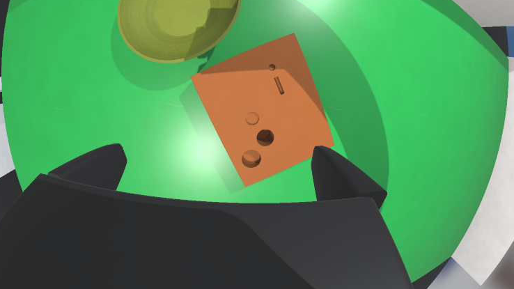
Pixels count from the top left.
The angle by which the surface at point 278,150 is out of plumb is 90°.
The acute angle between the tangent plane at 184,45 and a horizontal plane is 44°.
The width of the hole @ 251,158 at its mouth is 1 inch.
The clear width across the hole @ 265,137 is 1 inch.
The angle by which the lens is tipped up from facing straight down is 20°.
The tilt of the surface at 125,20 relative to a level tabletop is 56°.
